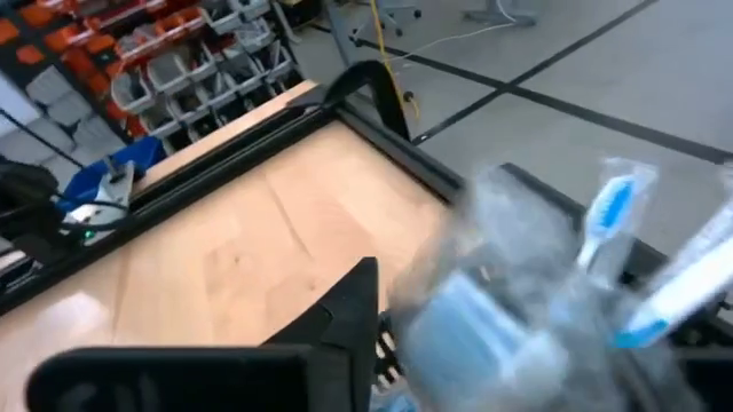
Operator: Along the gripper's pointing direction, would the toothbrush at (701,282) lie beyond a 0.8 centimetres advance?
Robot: Yes
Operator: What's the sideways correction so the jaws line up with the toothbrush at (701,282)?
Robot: Right by 0.109 metres
